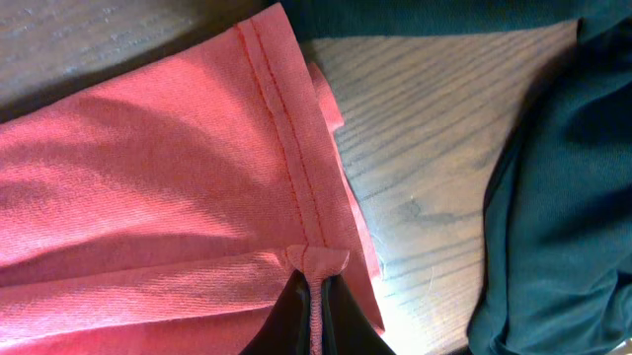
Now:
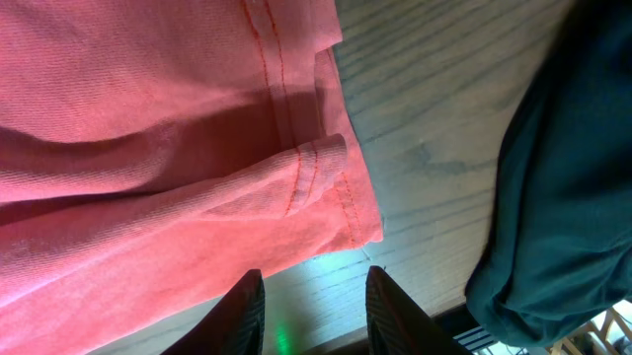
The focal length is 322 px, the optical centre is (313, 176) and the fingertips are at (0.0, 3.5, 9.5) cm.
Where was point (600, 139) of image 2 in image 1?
[564, 195]
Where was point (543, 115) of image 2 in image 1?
[514, 175]
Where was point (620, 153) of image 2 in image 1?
[583, 206]
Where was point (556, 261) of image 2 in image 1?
[546, 303]
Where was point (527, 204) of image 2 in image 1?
[512, 251]
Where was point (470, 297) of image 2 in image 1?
[472, 338]
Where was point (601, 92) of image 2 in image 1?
[558, 157]
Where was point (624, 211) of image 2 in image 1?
[595, 257]
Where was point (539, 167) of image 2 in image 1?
[517, 218]
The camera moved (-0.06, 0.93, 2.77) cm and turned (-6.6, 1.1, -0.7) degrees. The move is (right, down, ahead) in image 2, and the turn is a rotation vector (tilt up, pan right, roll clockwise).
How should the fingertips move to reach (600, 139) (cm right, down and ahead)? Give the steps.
In image 1: (564, 195)
Lens distortion: small
Without the rotation = (564, 195) rotated by (6.6, -1.1, 0.7) degrees = (554, 161)
Parallax in x = 554 − 600 = -46 px
Pixels from centre = 554 − 313 = 241 px
Depth = (focal length × move right − pixels from centre × move ahead) / parallax = (322 × (-0.06) − 241 × 2.77) / (-46) = (-19.32 − 667.57) / (-46) = -686.89 / (-46) = 14.9 cm
Right of the camera ≈ 13.5 cm
Down from the camera ≈ -1.7 cm
Offset = (right, down, depth) − fingertips = (13.5, -1.7, 14.9) − (0.0, 3.5, 9.5) = (13.5, -5.2, 5.4) cm
Between the fingers? no
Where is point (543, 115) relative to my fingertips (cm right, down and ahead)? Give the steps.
In image 1: (514, 175)
Lens distortion: small
Without the rotation = (514, 175) rotated by (6.6, -1.1, 0.7) degrees = (507, 140)
Parallax in x = 507 − 543 = -36 px
Pixels from centre = 507 − 313 = 194 px
Depth = (focal length × move right − pixels from centre × move ahead) / parallax = (322 × (-0.06) − 194 × 2.77) / (-36) = (-19.32 − 537.38) / (-36) = -556.7 / (-36) = 15.5 cm
Right of the camera ≈ 11.3 cm
Down from the camera ≈ -2.9 cm
Offset = (right, down, depth) − fingertips = (11.3, -2.9, 15.5) − (0.0, 3.5, 9.5) = (11.3, -6.4, 6.0) cm
Between the fingers? no
